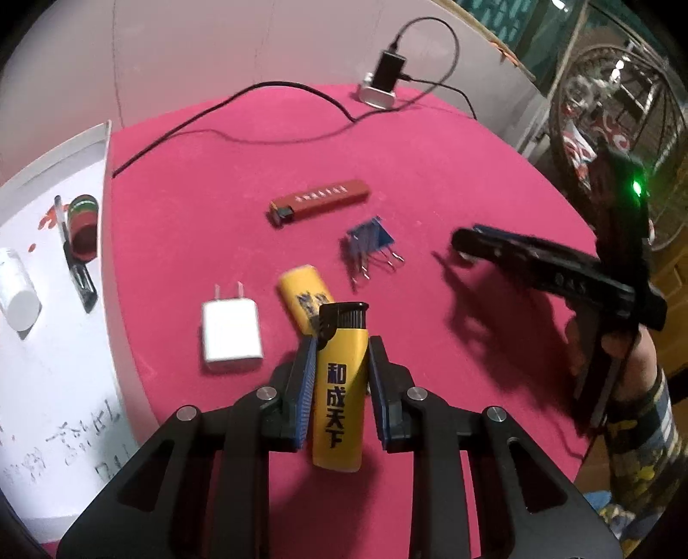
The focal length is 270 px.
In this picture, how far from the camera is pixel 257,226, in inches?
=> 6.9 inches
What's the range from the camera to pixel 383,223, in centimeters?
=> 20.7 centimeters
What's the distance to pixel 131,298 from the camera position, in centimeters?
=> 12.6 centimeters
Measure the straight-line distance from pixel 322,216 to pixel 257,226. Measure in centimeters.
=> 4.9 centimeters
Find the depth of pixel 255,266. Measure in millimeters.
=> 159 millimeters
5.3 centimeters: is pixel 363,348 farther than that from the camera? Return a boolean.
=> true
